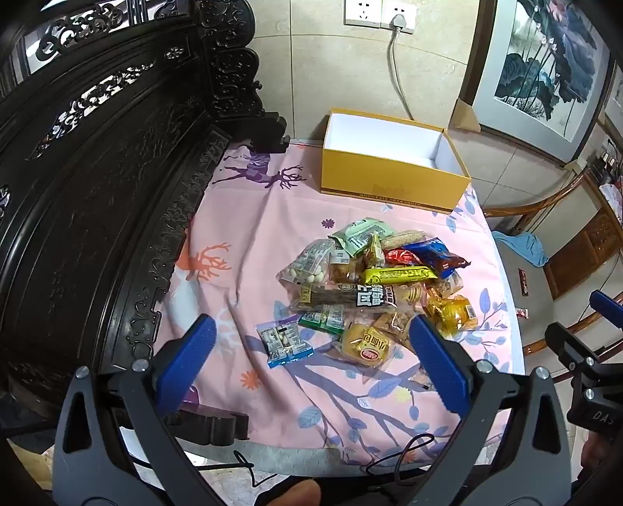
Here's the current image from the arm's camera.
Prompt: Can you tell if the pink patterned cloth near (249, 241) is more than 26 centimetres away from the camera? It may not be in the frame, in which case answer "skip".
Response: Yes.

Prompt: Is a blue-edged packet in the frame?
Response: Yes.

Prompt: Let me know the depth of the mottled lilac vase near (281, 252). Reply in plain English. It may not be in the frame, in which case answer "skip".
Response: skip

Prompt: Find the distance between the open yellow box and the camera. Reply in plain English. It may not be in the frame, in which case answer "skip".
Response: 47.1 centimetres or so.

